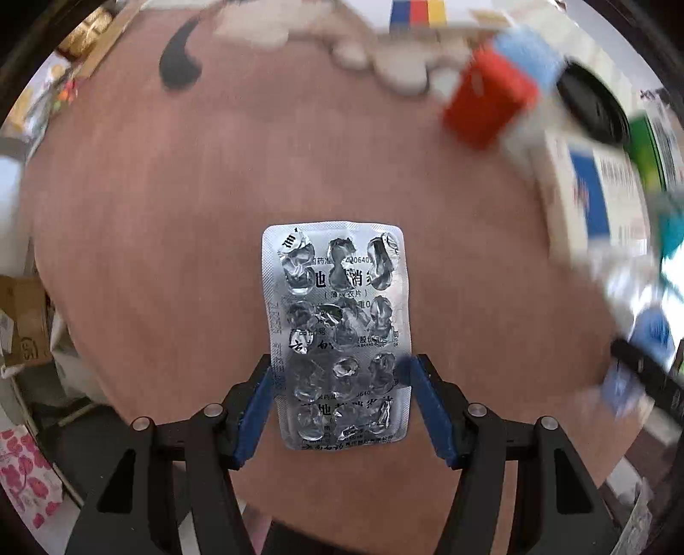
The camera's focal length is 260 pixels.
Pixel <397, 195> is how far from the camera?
4.8 inches

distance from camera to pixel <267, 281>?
4.3 inches

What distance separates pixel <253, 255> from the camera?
4.9 inches

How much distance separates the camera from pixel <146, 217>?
4.9 inches

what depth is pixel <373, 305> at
4.4 inches

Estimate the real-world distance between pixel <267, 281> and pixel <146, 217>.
4.0 inches

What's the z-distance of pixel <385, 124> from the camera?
4.7 inches

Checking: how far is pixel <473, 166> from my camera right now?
4.7 inches

